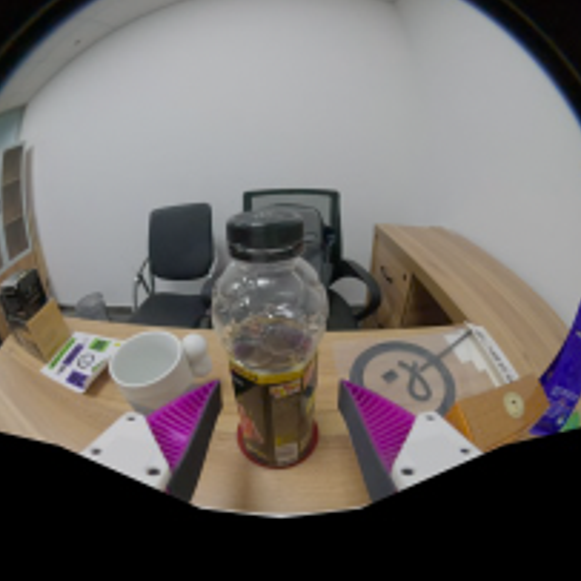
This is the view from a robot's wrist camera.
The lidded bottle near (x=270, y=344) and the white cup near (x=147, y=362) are 21.9 cm apart.
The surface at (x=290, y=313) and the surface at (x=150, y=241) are 132.4 cm apart.
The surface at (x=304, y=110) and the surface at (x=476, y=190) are 97.8 cm apart.
